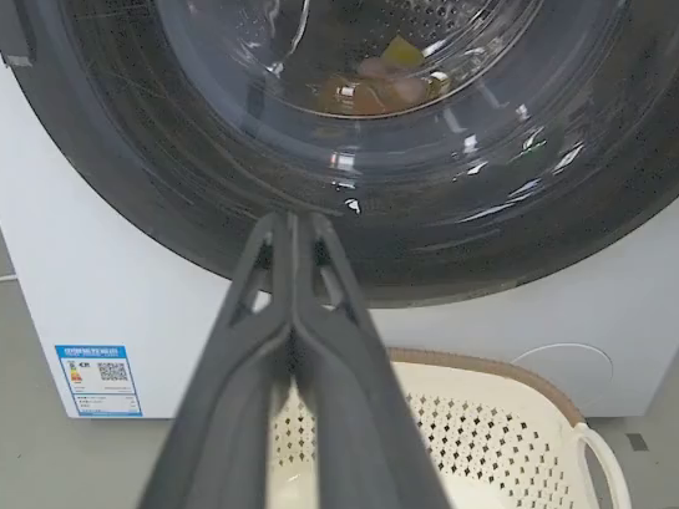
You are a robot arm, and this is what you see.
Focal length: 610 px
Q1. Guess how far point (x=133, y=70) is from the lens. Measure in cm.
A1. 39.3 cm.

Q2. Guess how far point (x=298, y=8) is from the lens. Measure in cm.
A2. 42.5 cm.

Q3. Guess how far point (x=157, y=252) is from the lens. Measure in cm.
A3. 51.2 cm.

Q4. Guess how far point (x=153, y=398) is from the lens. Measure in cm.
A4. 63.3 cm.

Q5. Guess how far point (x=400, y=118) is from the lens. Measure in cm.
A5. 47.7 cm.

Q6. Guess how far point (x=90, y=502) is from the lens. Measure in cm.
A6. 61.4 cm.

